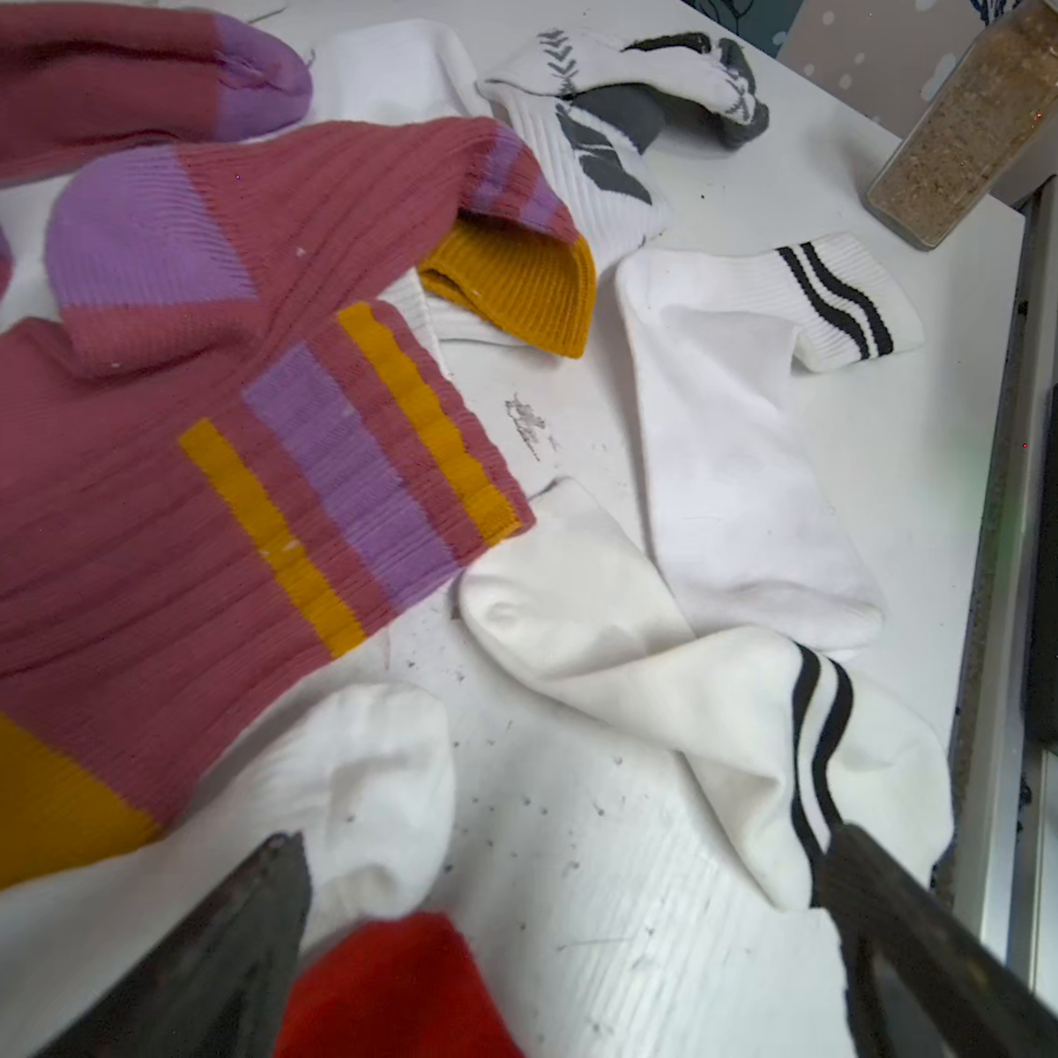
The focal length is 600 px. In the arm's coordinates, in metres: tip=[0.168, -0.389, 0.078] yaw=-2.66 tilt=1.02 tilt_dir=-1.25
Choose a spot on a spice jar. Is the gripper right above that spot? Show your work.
Spice jar: pixel (978, 121)
Going straight down, the gripper lands at: (490, 865)
Gap right in the image: about 0.211 m
Gap up in the image: about 0.298 m
Image right, in the arm's axes = (cos(yaw), sin(yaw)) = (cos(-2.66), sin(-2.66)) = (-0.886, -0.463)
Image up, in the arm's axes = (-sin(yaw), cos(yaw)) = (0.463, -0.886)
Move = gap right * image right + gap up * image up = 0.211 * (-0.886, -0.463) + 0.298 * (0.463, -0.886) = (-0.049, -0.362) m
Goal = tip + move = (0.168, -0.389) + (-0.049, -0.362) = (0.119, -0.751) m
Distance to move = sqrt((-0.049)^2 + (-0.362)^2) = 0.365 m
Lined up (within 0.02 m)? 0.365 >= 0.02, so no
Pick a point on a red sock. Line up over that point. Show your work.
Red sock: pixel (391, 989)
Going straight down, the gripper lands at: (490, 865)
Gap right in the image: about -0.022 m
Gap up in the image: about -0.022 m
Image right, in the arm's axes = (cos(yaw), sin(yaw)) = (cos(-2.66), sin(-2.66)) = (-0.886, -0.463)
Image up, in the arm's axes = (-sin(yaw), cos(yaw)) = (0.463, -0.886)
Move = gap right * image right + gap up * image up = -0.022 * (-0.886, -0.463) + (-0.022) * (0.463, -0.886) = (0.009, 0.030) m
Goal = tip + move = (0.168, -0.389) + (0.009, 0.030) = (0.177, -0.359) m
Distance to move = sqrt(0.009^2 + 0.030^2) = 0.031 m
Lined up before moving (within 0.02 m)? 0.031 >= 0.02, so no
